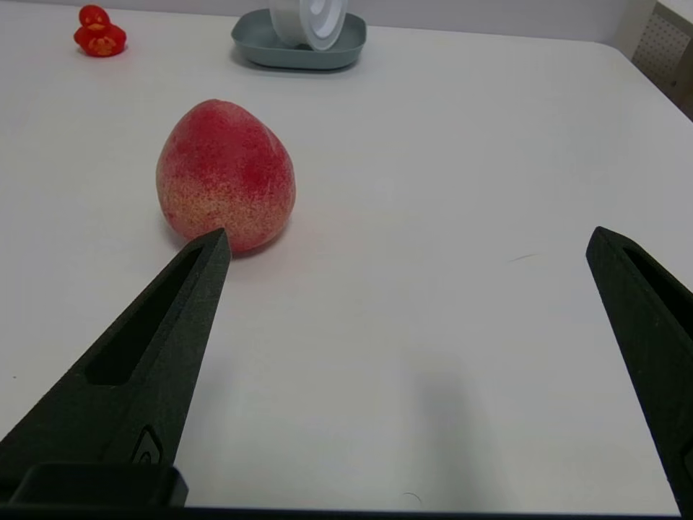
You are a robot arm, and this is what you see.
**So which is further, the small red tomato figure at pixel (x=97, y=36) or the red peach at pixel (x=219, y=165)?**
the small red tomato figure

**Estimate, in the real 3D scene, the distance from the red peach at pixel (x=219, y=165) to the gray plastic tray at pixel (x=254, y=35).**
35.0 cm

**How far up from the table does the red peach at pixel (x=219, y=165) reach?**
7.5 cm

